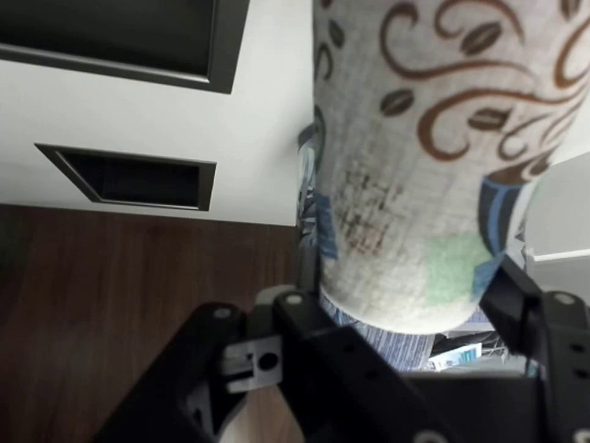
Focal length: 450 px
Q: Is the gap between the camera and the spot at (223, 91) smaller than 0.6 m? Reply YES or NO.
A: YES.
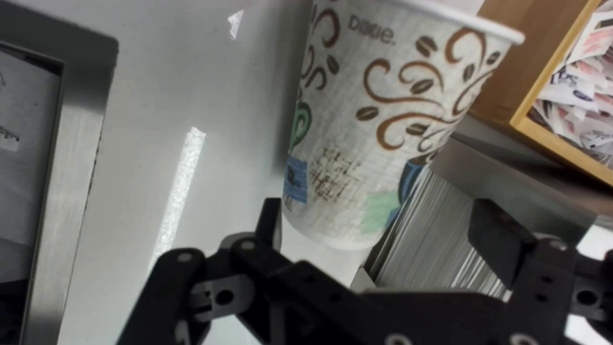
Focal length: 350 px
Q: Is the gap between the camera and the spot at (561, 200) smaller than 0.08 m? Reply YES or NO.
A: NO.
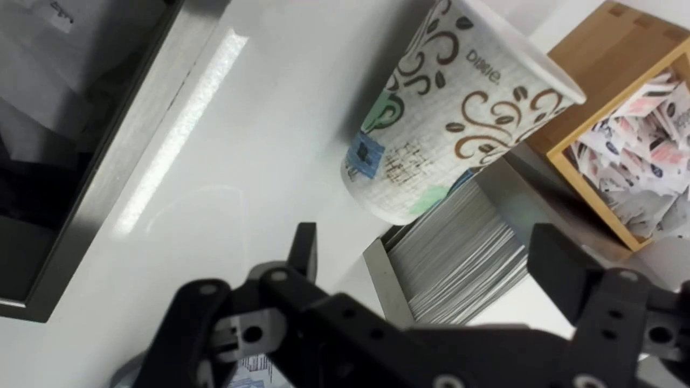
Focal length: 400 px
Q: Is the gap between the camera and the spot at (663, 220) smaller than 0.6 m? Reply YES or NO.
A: YES.
